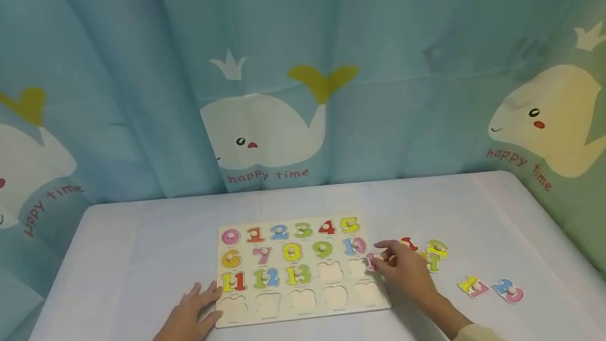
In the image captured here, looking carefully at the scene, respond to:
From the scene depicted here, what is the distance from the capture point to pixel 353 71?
1.831ft

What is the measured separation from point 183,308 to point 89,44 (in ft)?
1.467

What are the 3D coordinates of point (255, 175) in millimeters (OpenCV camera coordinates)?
(-102, 12, 713)

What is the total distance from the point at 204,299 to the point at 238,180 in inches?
11.19

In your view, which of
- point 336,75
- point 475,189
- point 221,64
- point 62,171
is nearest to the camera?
point 221,64

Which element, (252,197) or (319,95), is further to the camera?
(252,197)

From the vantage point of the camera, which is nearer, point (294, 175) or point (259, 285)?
point (259, 285)

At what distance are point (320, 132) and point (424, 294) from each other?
360 mm

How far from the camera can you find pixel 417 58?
21.98 inches

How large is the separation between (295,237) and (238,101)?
308 mm

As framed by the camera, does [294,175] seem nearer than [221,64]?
No

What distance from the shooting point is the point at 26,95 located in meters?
0.514

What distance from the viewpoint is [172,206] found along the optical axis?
71.3 centimetres

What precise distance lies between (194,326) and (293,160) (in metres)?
0.383

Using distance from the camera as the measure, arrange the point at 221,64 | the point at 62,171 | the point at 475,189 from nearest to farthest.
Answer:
the point at 221,64, the point at 62,171, the point at 475,189

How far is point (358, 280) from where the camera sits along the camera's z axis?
587 millimetres

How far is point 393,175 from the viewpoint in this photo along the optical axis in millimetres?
782

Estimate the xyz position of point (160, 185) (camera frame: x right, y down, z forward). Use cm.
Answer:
(-30.7, 3.6, 70.0)

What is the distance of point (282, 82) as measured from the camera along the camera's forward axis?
547 mm

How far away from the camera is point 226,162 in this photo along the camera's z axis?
0.656 metres

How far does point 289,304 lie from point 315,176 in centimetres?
31.7

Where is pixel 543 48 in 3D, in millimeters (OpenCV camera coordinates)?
(407, -229, 596)

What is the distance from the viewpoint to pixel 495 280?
589 mm
